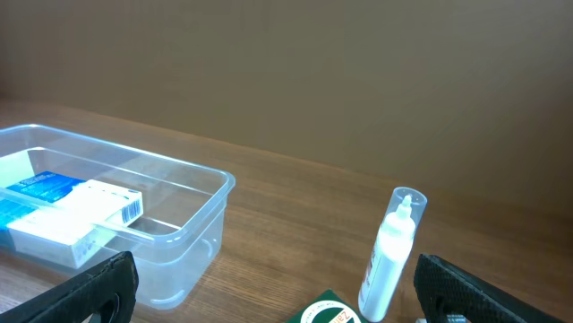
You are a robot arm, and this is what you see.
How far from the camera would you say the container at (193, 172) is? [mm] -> 343 mm.
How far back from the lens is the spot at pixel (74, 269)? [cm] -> 29.7 cm.
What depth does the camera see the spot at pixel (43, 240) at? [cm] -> 28.8 cm.
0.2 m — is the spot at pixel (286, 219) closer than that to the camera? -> No.
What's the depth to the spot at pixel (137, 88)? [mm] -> 682 mm.
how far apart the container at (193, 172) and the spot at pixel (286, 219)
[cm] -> 16.3 cm.
